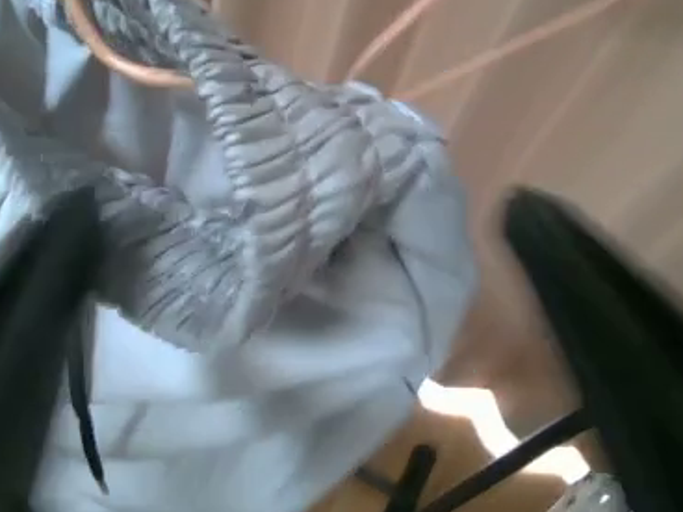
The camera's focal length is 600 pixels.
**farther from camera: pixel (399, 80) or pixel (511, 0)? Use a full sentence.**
In this photo, of pixel (399, 80) and pixel (511, 0), the more distant one is pixel (399, 80).

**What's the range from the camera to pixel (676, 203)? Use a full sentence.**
Relative to the camera, pixel (676, 203) sits at a depth of 745mm.

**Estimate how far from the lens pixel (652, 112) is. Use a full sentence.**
Along the camera's viewing axis, pixel (652, 112) is 680mm out.

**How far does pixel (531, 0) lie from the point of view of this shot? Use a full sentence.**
Seen from the camera, pixel (531, 0) lies at a depth of 636mm.

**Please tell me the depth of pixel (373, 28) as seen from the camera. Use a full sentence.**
Looking through the camera, pixel (373, 28) is about 719mm away.

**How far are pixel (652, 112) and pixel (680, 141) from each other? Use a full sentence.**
Between pixel (652, 112) and pixel (680, 141), the distance is 46mm.

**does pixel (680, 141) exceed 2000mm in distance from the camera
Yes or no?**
no

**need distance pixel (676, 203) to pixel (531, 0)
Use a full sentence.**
The straight-line distance between pixel (676, 203) and pixel (531, 0) is 297mm.

